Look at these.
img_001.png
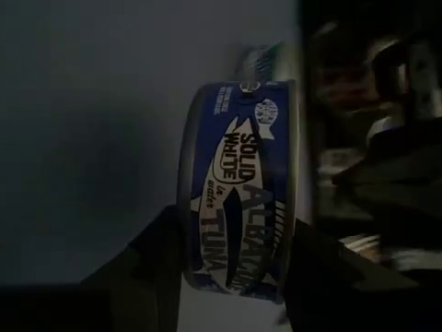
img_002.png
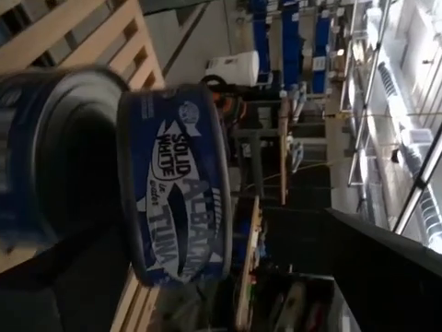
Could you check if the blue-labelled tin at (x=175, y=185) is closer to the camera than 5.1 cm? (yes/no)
No.

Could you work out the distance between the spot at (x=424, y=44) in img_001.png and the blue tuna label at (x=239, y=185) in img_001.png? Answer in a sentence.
Taking depth into account, the spot at (x=424, y=44) in img_001.png and the blue tuna label at (x=239, y=185) in img_001.png are 17.3 cm apart.

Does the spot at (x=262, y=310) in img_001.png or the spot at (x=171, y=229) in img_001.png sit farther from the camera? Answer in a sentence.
Looking at the spot at (x=262, y=310) in img_001.png and the spot at (x=171, y=229) in img_001.png, the one further back is the spot at (x=262, y=310) in img_001.png.

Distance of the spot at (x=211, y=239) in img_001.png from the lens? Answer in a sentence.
The spot at (x=211, y=239) in img_001.png has a depth from the camera of 8.5 cm.

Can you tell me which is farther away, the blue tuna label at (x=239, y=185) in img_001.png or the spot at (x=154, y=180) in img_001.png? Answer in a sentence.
Looking at the blue tuna label at (x=239, y=185) in img_001.png and the spot at (x=154, y=180) in img_001.png, the one further back is the spot at (x=154, y=180) in img_001.png.

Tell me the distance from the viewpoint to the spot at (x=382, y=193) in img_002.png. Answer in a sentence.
The range from the camera to the spot at (x=382, y=193) in img_002.png is 439.8 cm.

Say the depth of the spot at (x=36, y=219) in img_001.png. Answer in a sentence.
The spot at (x=36, y=219) in img_001.png sits 10.2 cm from the camera.

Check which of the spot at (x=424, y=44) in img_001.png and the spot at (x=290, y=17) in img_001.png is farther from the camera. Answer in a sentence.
Of the spot at (x=424, y=44) in img_001.png and the spot at (x=290, y=17) in img_001.png, the one sitting further away is the spot at (x=290, y=17) in img_001.png.

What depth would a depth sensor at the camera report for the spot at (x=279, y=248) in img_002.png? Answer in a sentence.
The distance between the lens and the spot at (x=279, y=248) in img_002.png is 396.7 cm.

